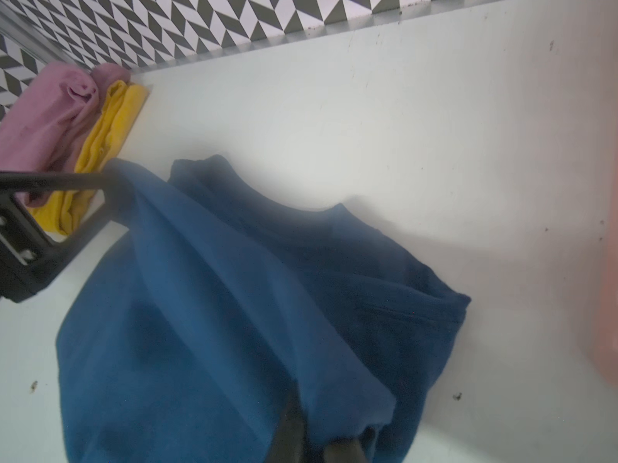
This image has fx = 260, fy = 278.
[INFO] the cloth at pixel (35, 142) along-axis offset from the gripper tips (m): 0.262
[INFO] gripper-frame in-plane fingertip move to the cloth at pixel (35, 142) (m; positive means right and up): -0.309, 0.045
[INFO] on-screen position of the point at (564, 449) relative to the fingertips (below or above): below
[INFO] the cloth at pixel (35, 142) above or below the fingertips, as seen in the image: above
